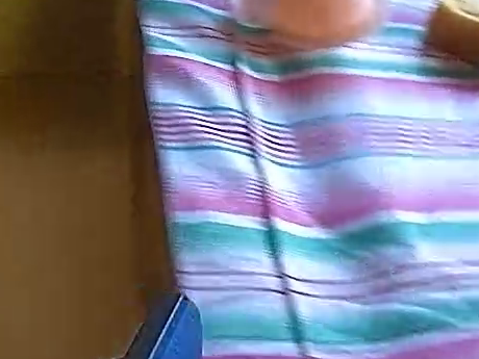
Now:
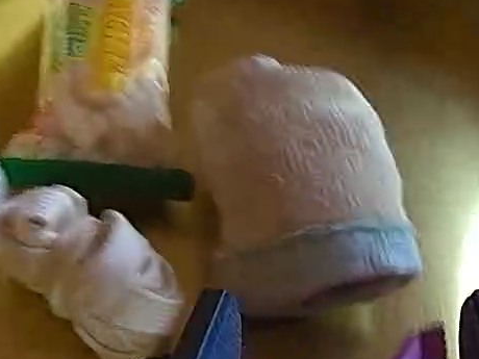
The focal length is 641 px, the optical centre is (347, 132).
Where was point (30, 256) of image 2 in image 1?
out of view
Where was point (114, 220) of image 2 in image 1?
out of view
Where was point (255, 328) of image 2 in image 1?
out of view
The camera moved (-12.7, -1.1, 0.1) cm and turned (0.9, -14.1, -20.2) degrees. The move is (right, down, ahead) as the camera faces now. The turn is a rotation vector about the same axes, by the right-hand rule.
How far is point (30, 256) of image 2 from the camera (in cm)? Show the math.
In image 1: out of view, so can't triangulate
Depth ≈ 13.9 cm
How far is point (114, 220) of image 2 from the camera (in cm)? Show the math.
In image 1: out of view, so can't triangulate
Depth ≈ 14.9 cm
